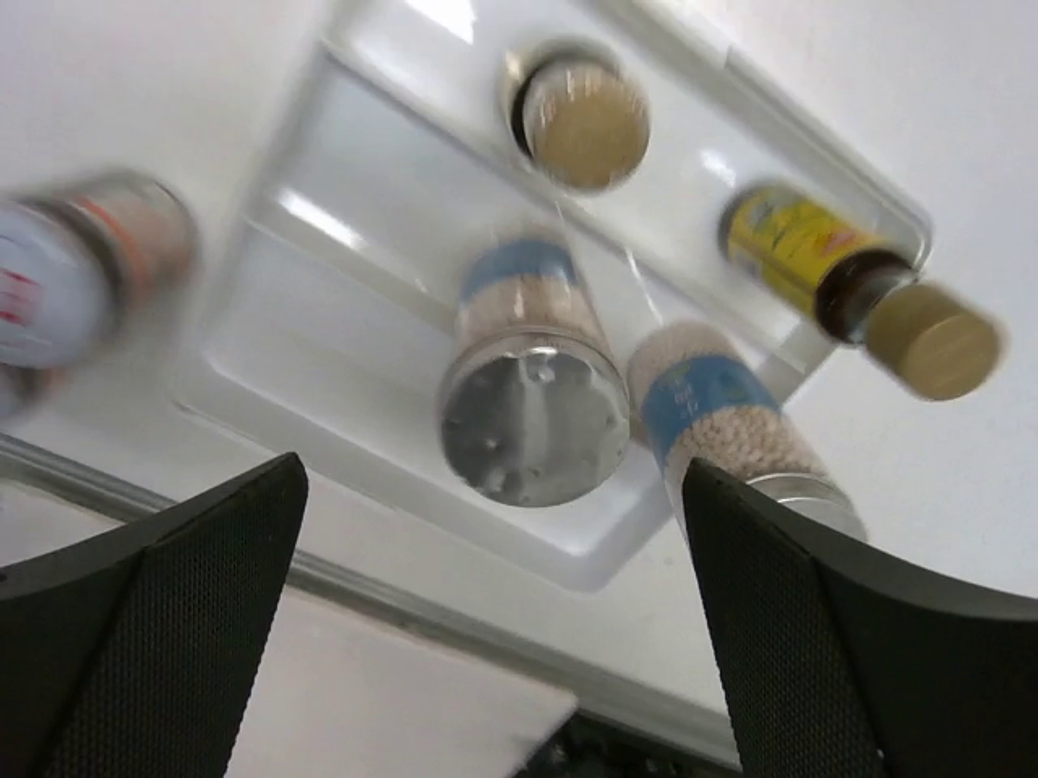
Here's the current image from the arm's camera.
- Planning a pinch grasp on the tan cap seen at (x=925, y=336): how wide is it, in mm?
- ~36 millimeters
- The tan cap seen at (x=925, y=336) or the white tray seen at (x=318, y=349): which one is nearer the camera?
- the tan cap
